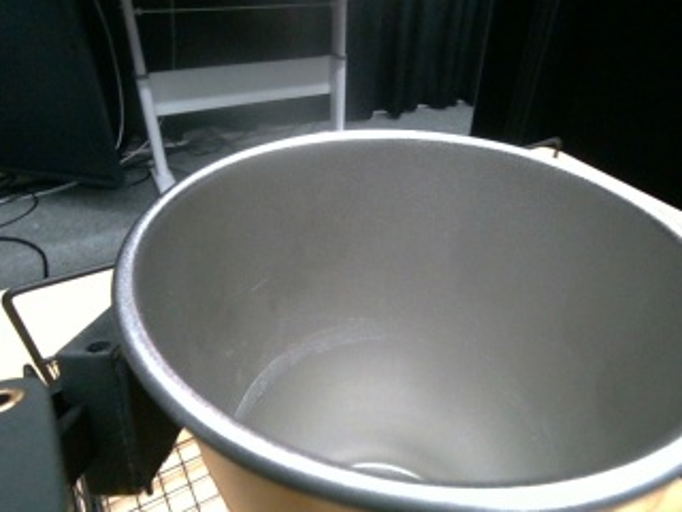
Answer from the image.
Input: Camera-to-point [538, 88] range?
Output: 1.34 m
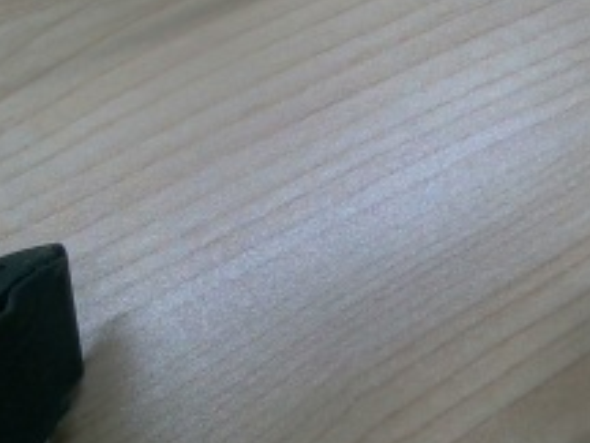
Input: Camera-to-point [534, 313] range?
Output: 0.10 m
